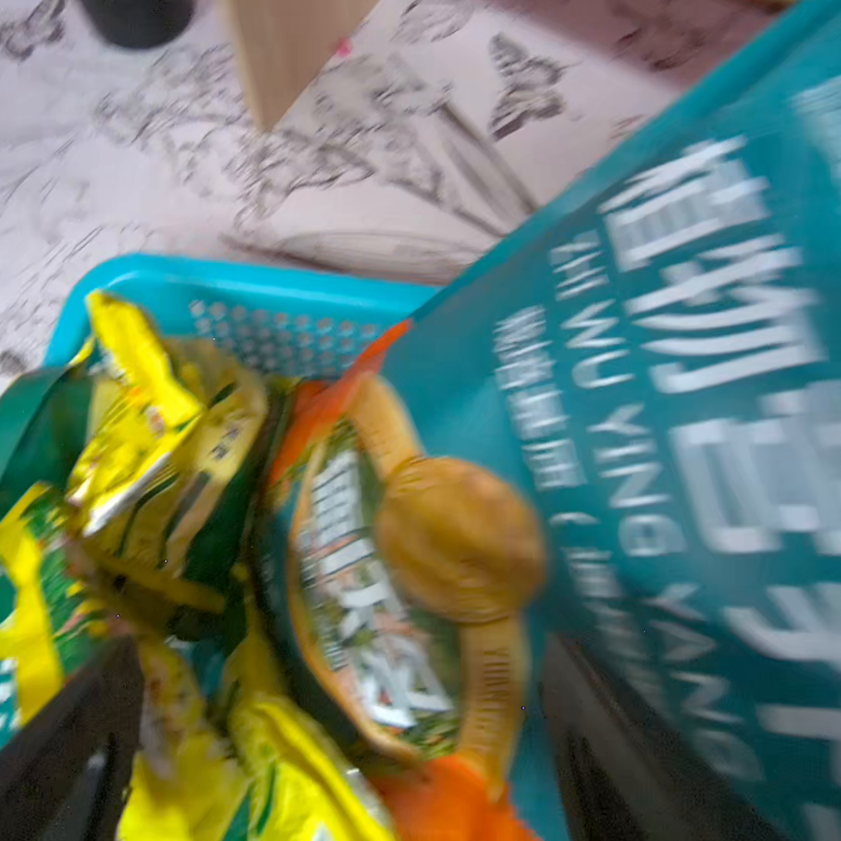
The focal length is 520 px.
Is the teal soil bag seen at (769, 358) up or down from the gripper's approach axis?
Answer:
In the gripper's frame, pointing straight at the teal soil bag seen at (769, 358) requires the gripper to move up.
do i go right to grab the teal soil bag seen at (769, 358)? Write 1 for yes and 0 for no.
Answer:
1
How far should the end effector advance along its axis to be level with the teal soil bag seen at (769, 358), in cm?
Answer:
The teal soil bag seen at (769, 358) is 3.2 centimetres ahead.
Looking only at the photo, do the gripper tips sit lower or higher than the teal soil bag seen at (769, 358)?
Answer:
In the photo, the gripper tips appear lower than the teal soil bag seen at (769, 358).
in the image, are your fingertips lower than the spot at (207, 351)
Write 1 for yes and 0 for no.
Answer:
1.
